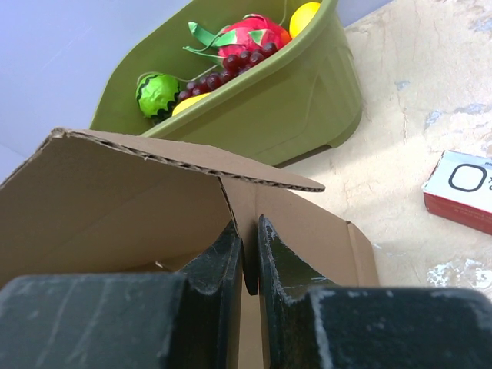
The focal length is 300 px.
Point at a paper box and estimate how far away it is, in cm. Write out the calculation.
Location: (458, 186)
Edge pixels: (455, 221), (469, 155)
Apparent size = sqrt((469 - 455)^2 + (221 - 155)^2) = 67 px
Physical size ≈ 5.9 cm
Distance from the camera = focal length * physical size / apparent size = 300 * 5.9 / 67 = 26.4 cm
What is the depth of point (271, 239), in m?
0.113
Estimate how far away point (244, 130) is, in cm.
33.8
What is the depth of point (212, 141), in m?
0.351
